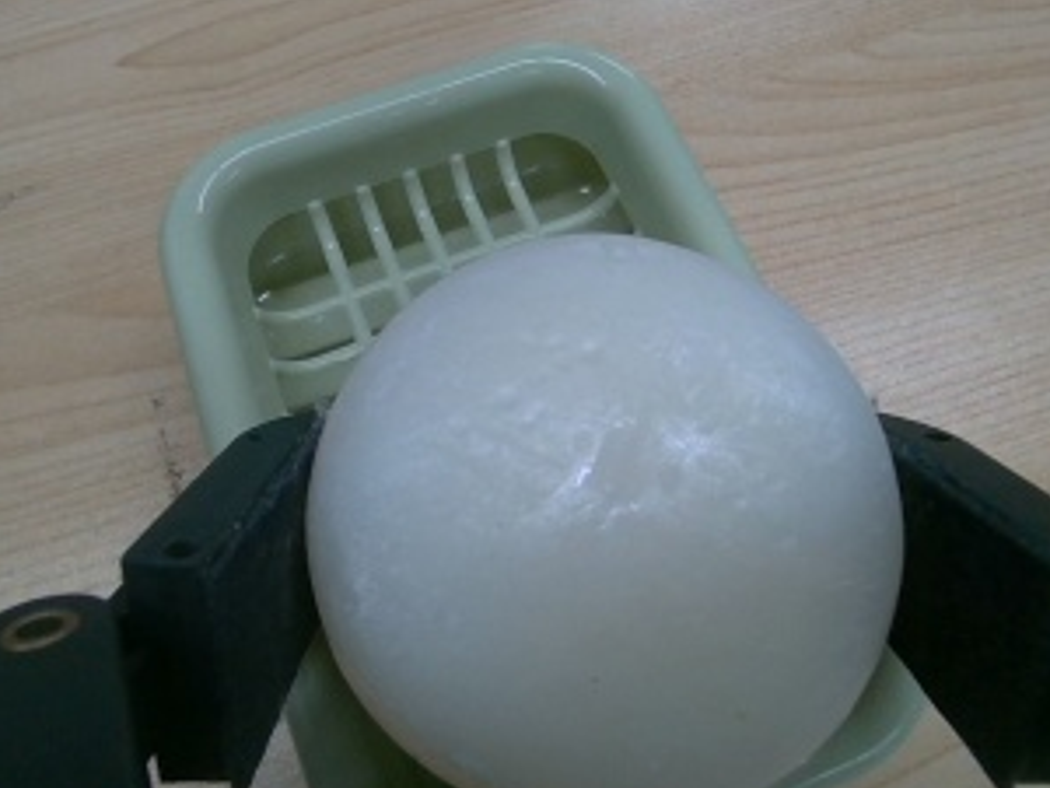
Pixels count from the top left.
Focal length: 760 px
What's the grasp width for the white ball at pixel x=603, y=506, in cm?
Approximately 6 centimeters
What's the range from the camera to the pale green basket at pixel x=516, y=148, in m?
Approximately 0.14 meters
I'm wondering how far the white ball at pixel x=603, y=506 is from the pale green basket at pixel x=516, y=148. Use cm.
Approximately 9 centimeters
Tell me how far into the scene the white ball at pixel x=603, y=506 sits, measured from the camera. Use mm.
Approximately 68 millimeters
